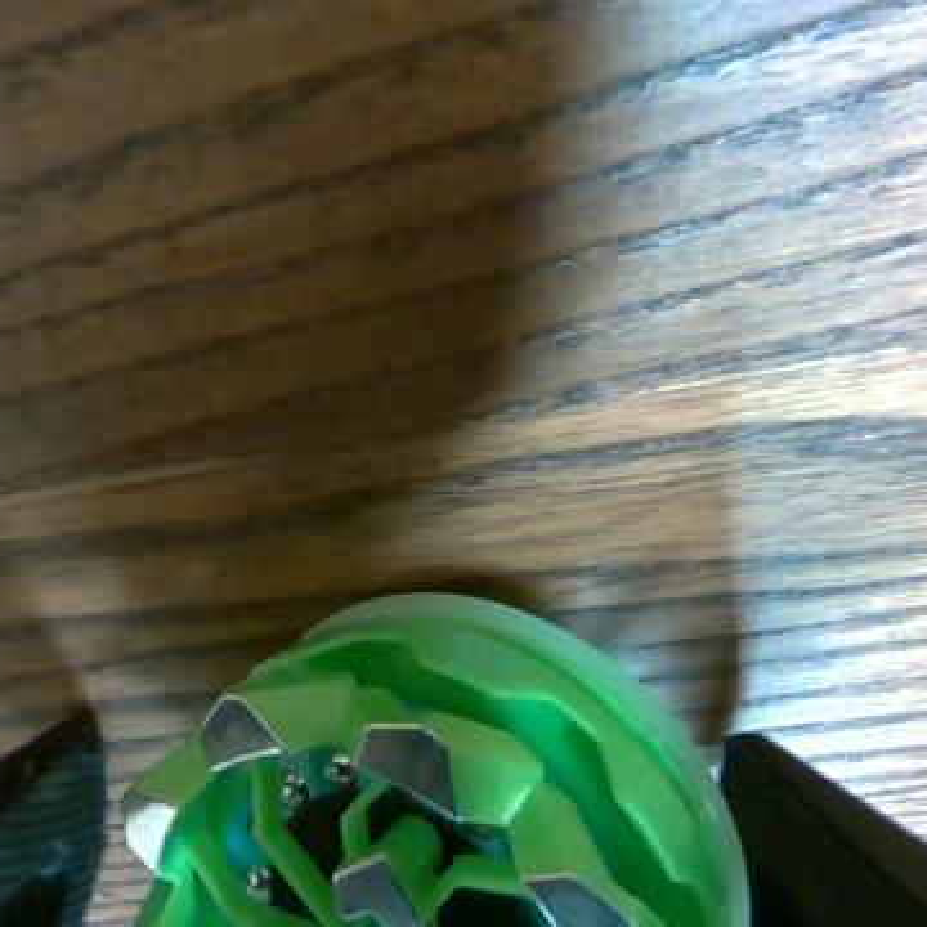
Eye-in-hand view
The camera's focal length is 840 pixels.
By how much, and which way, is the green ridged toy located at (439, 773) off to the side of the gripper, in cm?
right 0.3 cm
